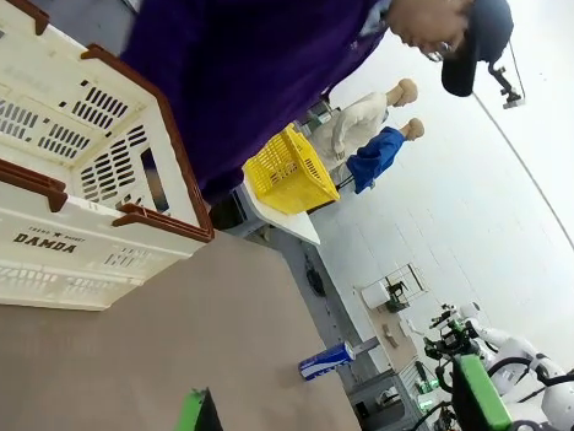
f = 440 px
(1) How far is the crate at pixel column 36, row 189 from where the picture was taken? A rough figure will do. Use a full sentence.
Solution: The camera sees the crate at pixel column 36, row 189 at a depth of 12 inches.
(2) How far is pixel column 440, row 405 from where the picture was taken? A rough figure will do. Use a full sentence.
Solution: The camera sees pixel column 440, row 405 at a depth of 85 inches.
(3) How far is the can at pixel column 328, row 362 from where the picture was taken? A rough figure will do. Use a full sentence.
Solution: The camera sees the can at pixel column 328, row 362 at a depth of 36 inches.
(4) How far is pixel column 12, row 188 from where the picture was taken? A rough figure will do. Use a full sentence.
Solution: The camera sees pixel column 12, row 188 at a depth of 11 inches.
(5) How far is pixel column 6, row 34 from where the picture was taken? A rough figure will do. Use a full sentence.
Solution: The camera sees pixel column 6, row 34 at a depth of 15 inches.
